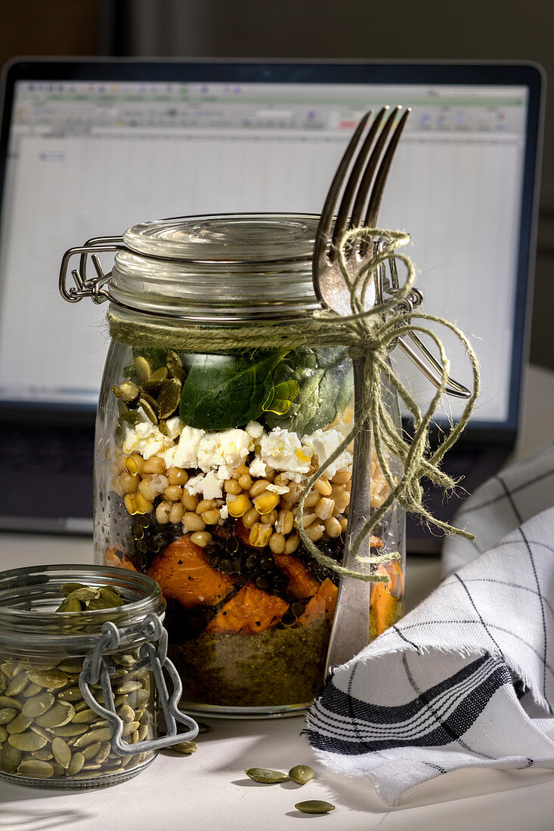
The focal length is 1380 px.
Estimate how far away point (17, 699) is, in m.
0.427
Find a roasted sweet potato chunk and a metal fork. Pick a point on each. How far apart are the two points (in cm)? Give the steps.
Roasted sweet potato chunk: at (189, 575), depth ≈ 47.5 cm
Metal fork: at (341, 302), depth ≈ 45.5 cm
Offset across the image ≈ 10.5 cm
Depth offset = 47.5 − 45.5 = 2.0 cm
Distance = √(offset across the image² + depth offset²) = √(10.5² + 2.0²) = 10.7 cm
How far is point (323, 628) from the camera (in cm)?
48.6
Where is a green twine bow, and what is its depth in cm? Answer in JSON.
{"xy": [377, 365], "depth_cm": 45.8}
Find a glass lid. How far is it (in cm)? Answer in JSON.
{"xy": [226, 237], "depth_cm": 48.1}
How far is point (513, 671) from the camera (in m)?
0.471
